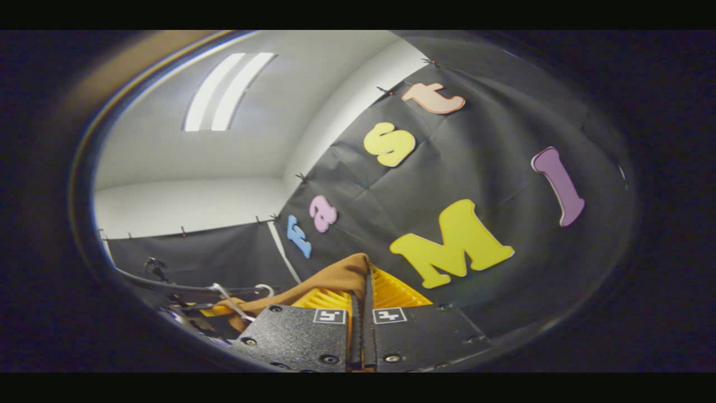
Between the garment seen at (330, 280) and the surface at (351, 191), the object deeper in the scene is the surface at (351, 191).
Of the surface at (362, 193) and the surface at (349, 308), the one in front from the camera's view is the surface at (349, 308).
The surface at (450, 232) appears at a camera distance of 462 millimetres.
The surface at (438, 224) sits 487 millimetres from the camera.
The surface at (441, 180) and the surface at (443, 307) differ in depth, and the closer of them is the surface at (443, 307).
